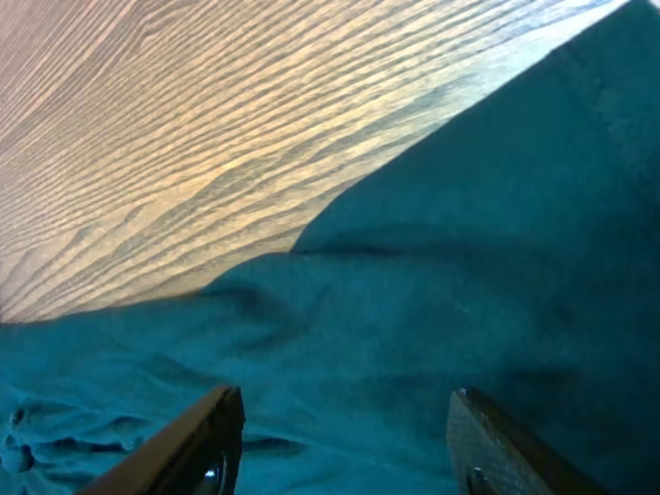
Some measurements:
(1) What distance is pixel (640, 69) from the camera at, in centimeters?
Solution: 11 cm.
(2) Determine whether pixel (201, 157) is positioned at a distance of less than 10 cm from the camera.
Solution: Nope.
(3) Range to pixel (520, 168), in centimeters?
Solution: 13 cm.
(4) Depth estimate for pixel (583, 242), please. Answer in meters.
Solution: 0.12 m.
